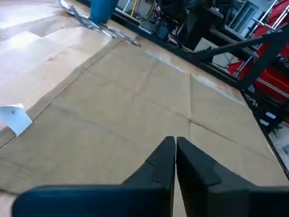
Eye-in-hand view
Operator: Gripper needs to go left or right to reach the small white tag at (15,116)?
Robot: left
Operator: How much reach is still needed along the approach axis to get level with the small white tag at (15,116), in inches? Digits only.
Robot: 3.5
